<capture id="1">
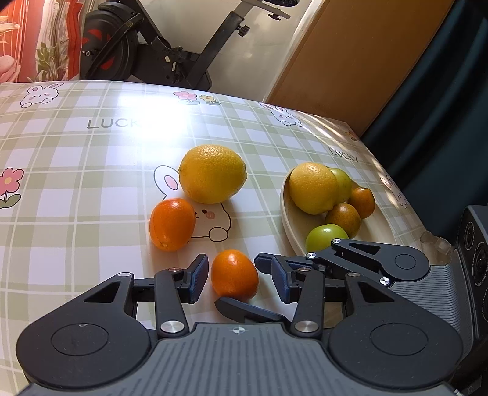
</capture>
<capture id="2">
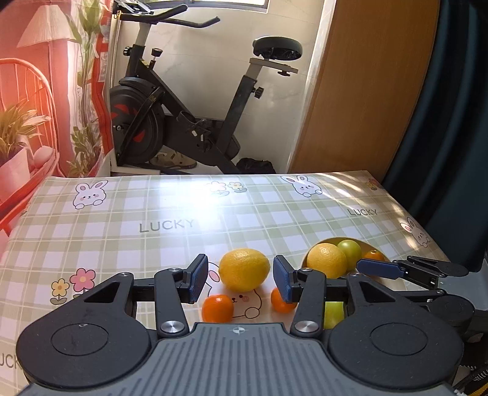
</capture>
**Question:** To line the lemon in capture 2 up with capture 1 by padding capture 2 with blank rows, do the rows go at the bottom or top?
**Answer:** Bottom.

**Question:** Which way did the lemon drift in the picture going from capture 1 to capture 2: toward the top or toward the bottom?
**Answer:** Toward the bottom.

